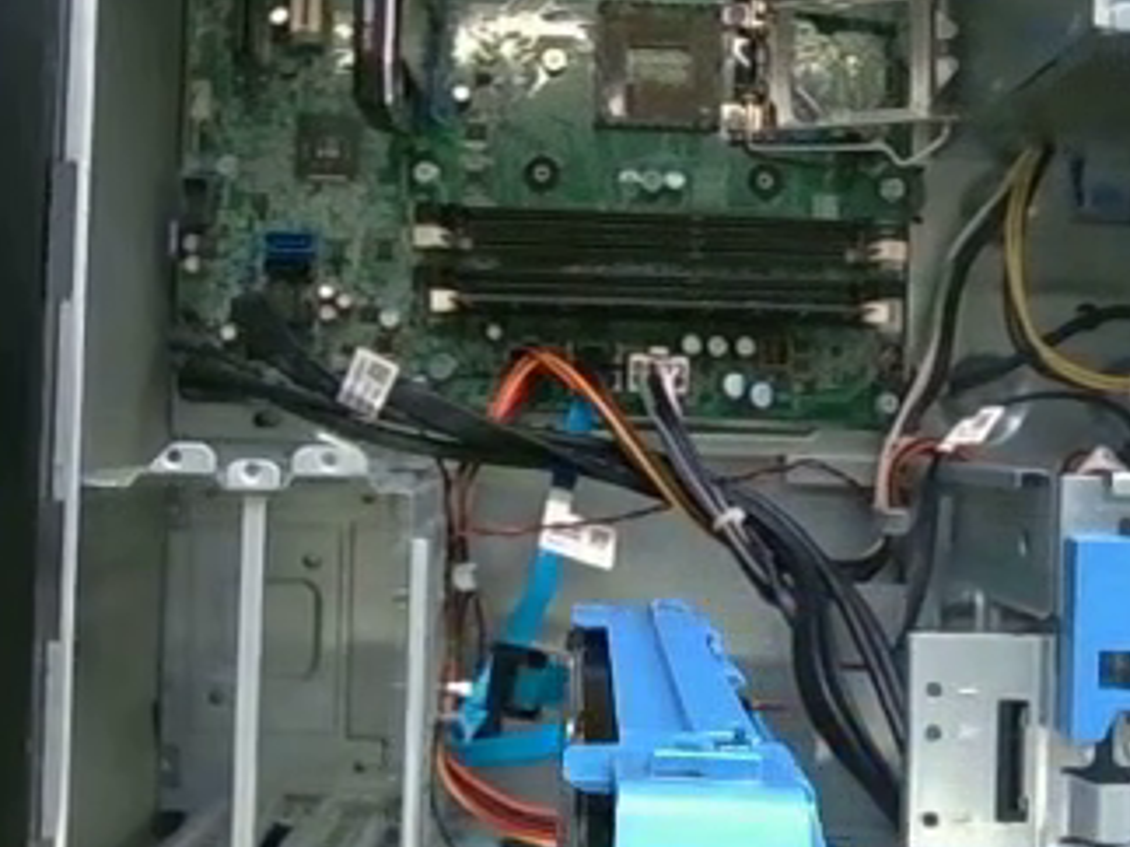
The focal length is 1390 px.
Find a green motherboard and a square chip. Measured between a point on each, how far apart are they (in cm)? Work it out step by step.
Green motherboard: at (453, 180), depth ≈ 46.4 cm
Square chip: at (655, 50), depth ≈ 46.5 cm
Offset across the image ≈ 8.1 cm
Depth offset = 46.5 - 46.4 = 0.1 cm
Straight-line distance = √(offset across the image² + depth offset²) = √(8.1² + 0.1²) = 8.1 cm
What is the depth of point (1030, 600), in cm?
33.3
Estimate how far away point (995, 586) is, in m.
0.35
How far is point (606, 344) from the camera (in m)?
0.46
